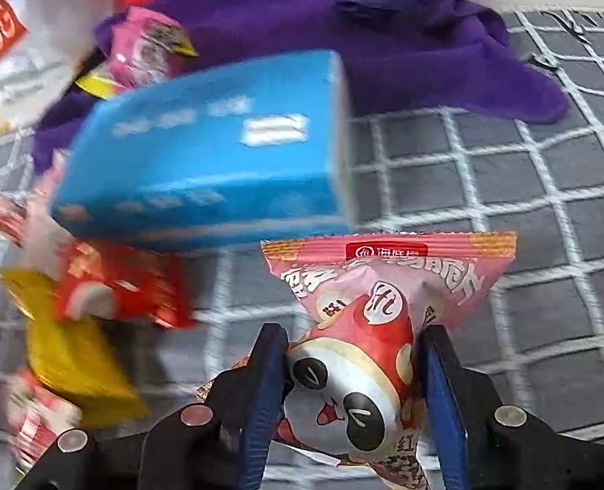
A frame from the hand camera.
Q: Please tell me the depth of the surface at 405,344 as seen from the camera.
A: Roughly 9.1 centimetres
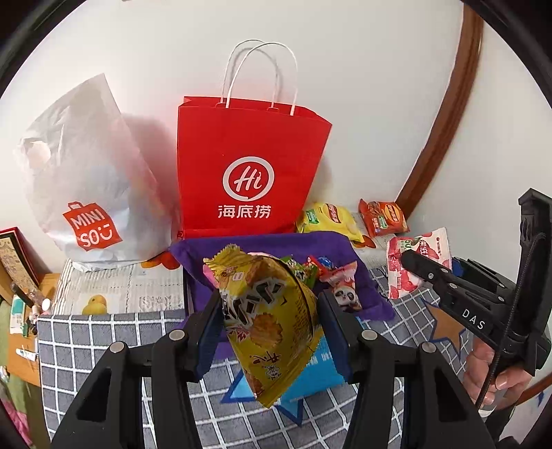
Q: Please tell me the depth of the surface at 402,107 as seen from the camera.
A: Roughly 39.5 centimetres
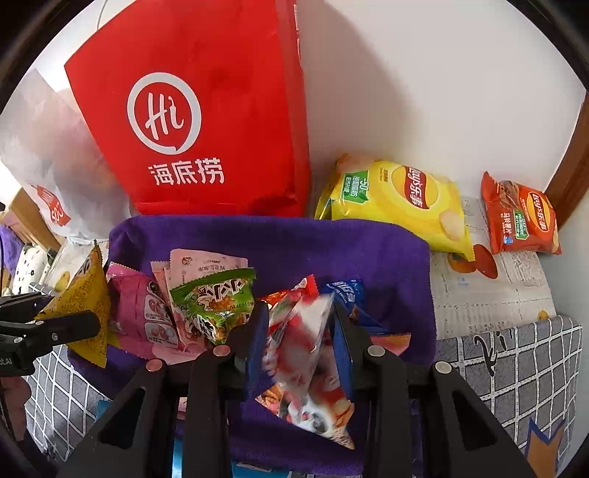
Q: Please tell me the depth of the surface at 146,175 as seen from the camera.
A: Roughly 20.0 centimetres
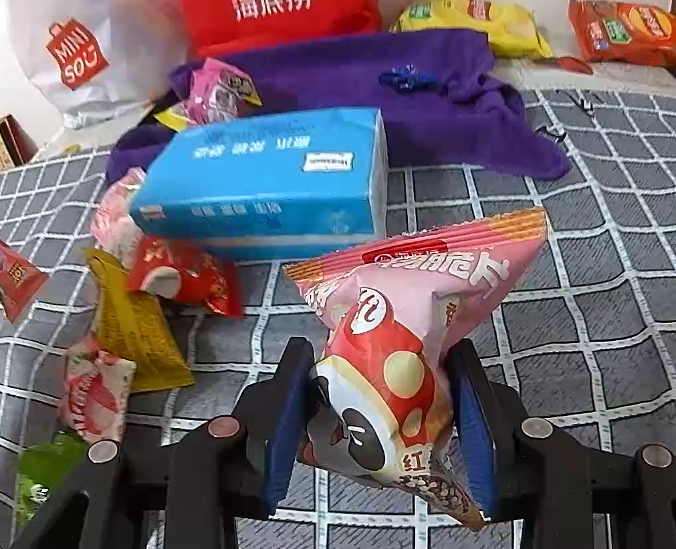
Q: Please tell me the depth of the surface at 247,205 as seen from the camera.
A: Roughly 22.0 centimetres
